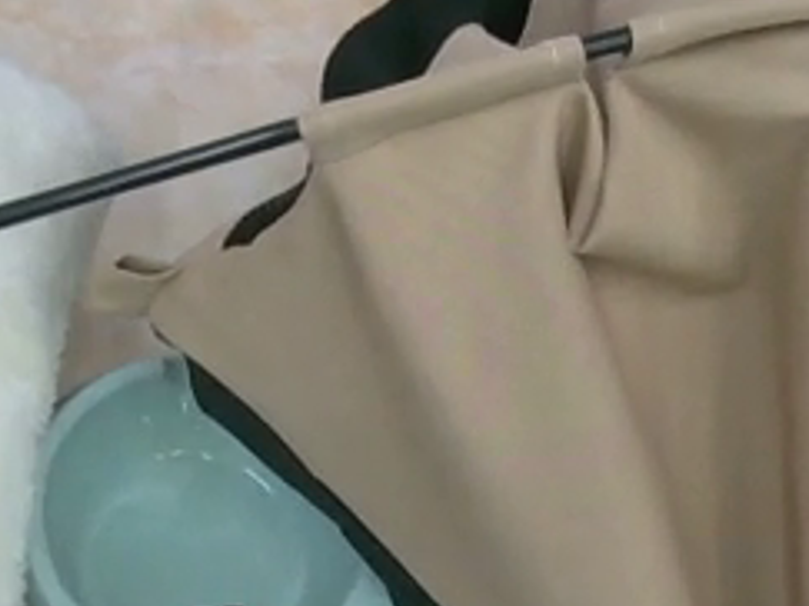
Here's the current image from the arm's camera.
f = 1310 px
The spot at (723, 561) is 7.1 in above the floor.
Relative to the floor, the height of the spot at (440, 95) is 10.5 in.
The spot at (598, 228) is 9.8 in above the floor.
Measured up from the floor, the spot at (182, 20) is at 0.0 in.
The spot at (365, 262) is 8.8 in above the floor.
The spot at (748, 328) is 9.0 in above the floor.
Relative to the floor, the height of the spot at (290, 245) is 7.9 in.
